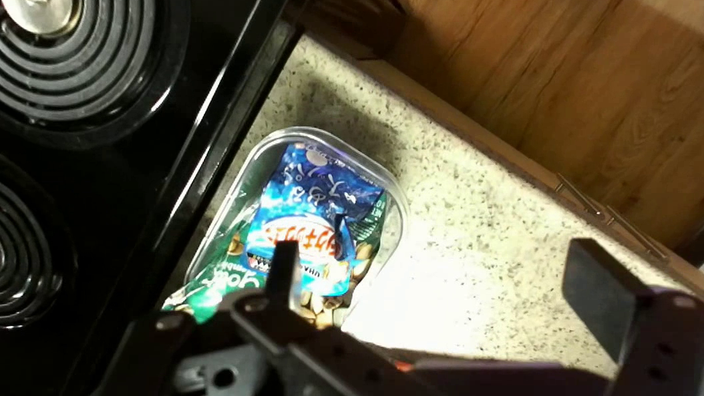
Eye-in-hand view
[request] Distance from point x=39, y=35 to the blue packet @ x=317, y=192? Reply in plain English.
[reply] The Euclidean distance from the blue packet @ x=317, y=192 to point x=39, y=35 measures 246 millimeters.
[request] Which is nearest the camera out of point x=540, y=68 and point x=256, y=276? Reply in plain English.
[reply] Weighing point x=540, y=68 against point x=256, y=276 for camera distance, the nearer is point x=256, y=276.
[request] Let me know the depth of point x=419, y=384. Reply in plain English.
[reply] Point x=419, y=384 lies at roughly 80 millimeters from the camera.
